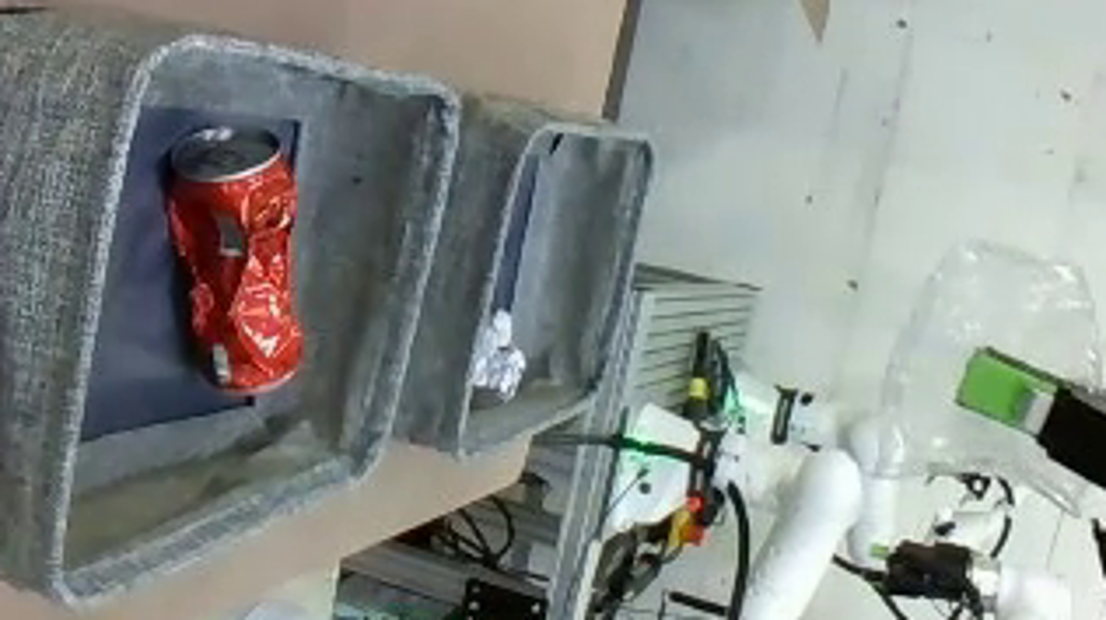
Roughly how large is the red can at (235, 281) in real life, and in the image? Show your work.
Real size: about 12.8 cm
Opposite edges: (228, 127), (241, 389)
Apparent size = sqrt((241 - 228)^2 + (389 - 127)^2) = 262 px
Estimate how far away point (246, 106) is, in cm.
60.6
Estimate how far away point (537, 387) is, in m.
1.021
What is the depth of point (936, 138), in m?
3.473
